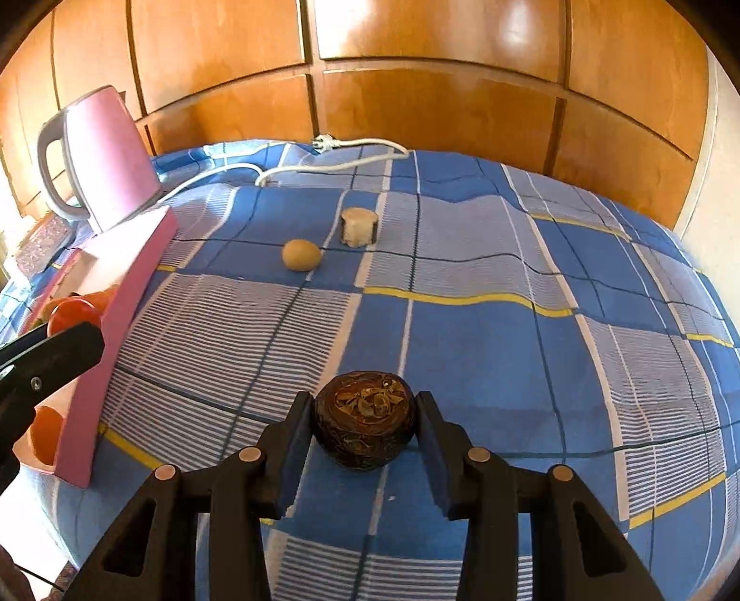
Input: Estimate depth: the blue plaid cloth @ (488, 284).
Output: The blue plaid cloth @ (488, 284) appears at a camera distance of 207 mm.
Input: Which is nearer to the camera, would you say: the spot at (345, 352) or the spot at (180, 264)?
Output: Of the spot at (345, 352) and the spot at (180, 264), nearest the camera position is the spot at (345, 352).
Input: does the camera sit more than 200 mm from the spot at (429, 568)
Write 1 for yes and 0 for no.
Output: 0
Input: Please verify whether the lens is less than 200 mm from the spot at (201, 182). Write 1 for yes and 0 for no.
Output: 0
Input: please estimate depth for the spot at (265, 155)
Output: Looking through the camera, the spot at (265, 155) is about 421 mm away.
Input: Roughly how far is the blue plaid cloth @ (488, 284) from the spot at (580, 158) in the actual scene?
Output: As the crow flies, the blue plaid cloth @ (488, 284) to the spot at (580, 158) is 394 mm.
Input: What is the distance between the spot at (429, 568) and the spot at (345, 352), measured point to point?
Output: From the spot at (429, 568) to the spot at (345, 352) it is 126 mm.
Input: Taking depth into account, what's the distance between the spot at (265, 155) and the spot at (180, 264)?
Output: The actual distance between the spot at (265, 155) and the spot at (180, 264) is close to 276 mm.
